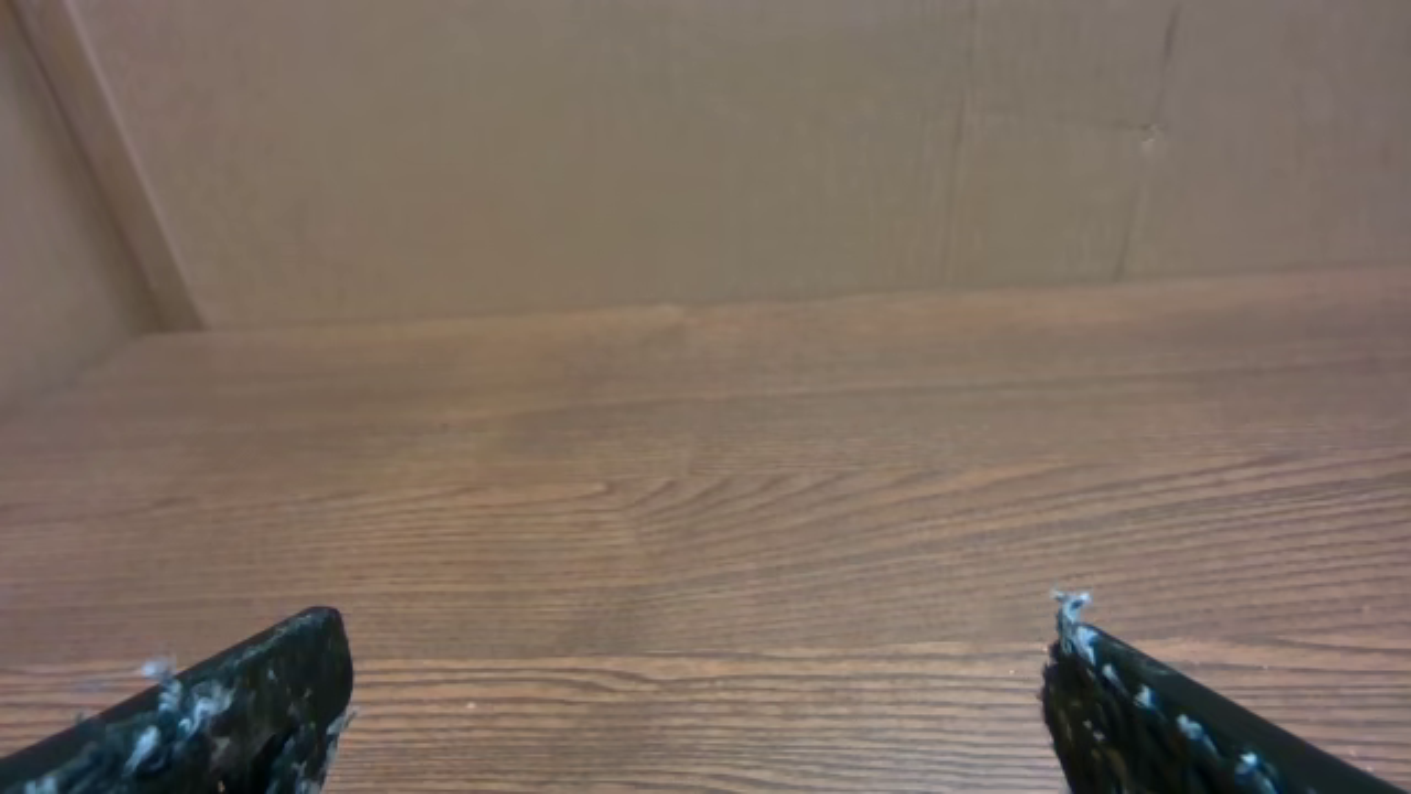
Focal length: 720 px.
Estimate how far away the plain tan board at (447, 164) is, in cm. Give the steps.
Actual size ≈ 66.5 cm
Opposite edges: (139, 164), (951, 164)
Apparent size = 951 − 139 = 812 px
Depth = focal length × actual size / apparent size = 720 × 66.5 / 812 = 59.0 cm
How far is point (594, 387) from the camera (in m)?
0.506
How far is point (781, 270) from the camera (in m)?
0.610
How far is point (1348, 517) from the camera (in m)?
0.339
